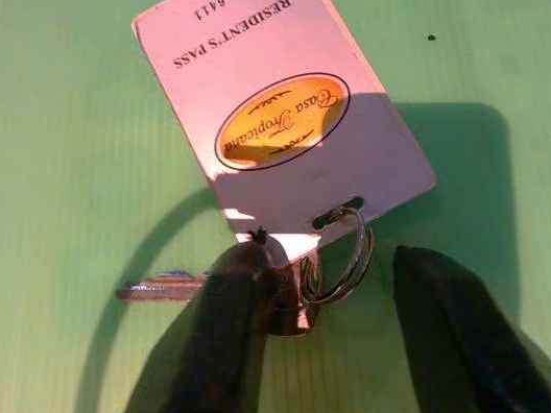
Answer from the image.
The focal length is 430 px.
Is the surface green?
Yes, it's green.
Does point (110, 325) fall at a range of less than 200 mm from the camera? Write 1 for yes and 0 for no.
1
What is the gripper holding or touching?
The dark fingers are at the key and its ring, but it's unclear whether they're gripping them.
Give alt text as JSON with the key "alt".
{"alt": "A resident's pass and a key on a metal ring, lying on a green surface near dark gripper fingers."}
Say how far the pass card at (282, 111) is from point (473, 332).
About 72 mm.
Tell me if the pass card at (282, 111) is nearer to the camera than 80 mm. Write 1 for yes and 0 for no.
0
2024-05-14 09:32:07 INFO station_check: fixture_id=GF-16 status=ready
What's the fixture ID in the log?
GF-16
